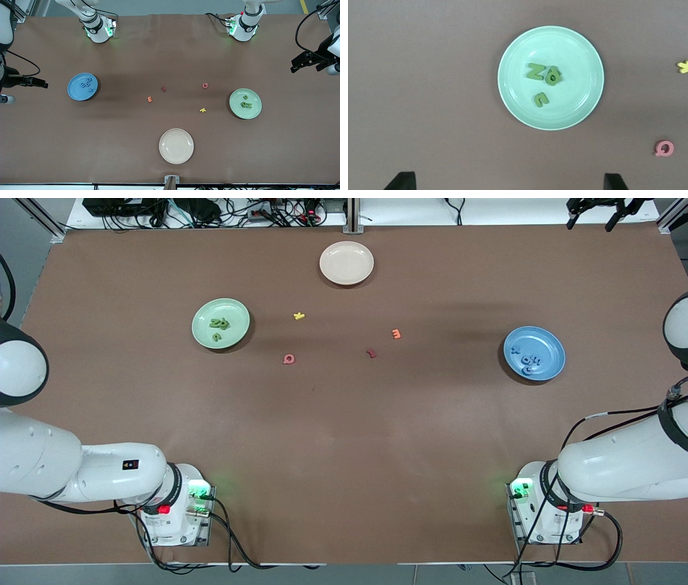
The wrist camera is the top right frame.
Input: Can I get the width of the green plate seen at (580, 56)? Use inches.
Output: 7.9 inches or so.
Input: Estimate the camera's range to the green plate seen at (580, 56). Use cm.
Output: Looks like 61.1 centimetres.
